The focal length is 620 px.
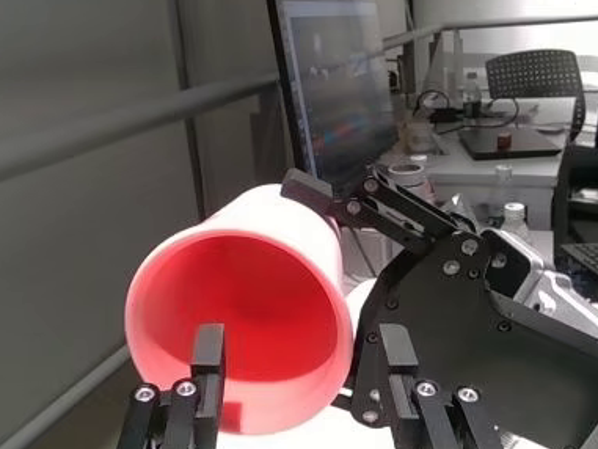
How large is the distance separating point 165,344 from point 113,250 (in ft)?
3.404

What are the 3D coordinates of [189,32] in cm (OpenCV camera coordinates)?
(-25.6, -44.9, 139.6)

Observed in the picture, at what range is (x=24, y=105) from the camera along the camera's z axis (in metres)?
0.973

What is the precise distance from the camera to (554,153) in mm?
1599

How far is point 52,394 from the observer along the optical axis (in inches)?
41.85

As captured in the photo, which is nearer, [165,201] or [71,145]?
[71,145]

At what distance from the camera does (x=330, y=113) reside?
1151 mm

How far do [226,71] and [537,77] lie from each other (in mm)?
1679

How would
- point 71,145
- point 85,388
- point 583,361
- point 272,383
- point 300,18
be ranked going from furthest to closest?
1. point 300,18
2. point 85,388
3. point 71,145
4. point 583,361
5. point 272,383

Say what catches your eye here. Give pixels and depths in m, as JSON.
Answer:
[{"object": "cup", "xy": [245, 292], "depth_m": 0.242}, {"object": "monitor", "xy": [330, 93], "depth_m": 1.162}]

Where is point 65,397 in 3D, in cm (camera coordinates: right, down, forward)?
(-32.4, 23.9, 85.3)

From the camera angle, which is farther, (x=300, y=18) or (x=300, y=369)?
(x=300, y=18)

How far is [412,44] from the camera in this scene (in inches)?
110.44

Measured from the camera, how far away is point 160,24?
4.245 ft

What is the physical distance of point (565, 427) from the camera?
258mm

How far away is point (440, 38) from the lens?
3060mm

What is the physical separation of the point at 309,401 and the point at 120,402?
1.164m

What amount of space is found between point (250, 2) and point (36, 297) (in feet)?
3.368
